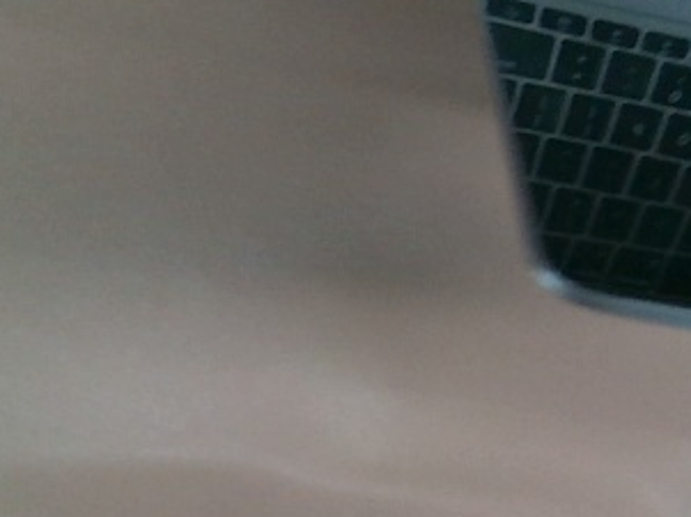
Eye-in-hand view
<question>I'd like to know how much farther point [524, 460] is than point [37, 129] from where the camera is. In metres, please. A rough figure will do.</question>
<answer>About 0.10 m</answer>
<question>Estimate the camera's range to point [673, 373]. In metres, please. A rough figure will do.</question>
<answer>About 0.41 m</answer>
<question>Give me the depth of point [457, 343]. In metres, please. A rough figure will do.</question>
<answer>About 0.41 m</answer>
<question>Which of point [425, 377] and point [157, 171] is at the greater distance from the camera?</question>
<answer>Point [425, 377]</answer>
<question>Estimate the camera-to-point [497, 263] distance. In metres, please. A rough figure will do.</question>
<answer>About 0.38 m</answer>
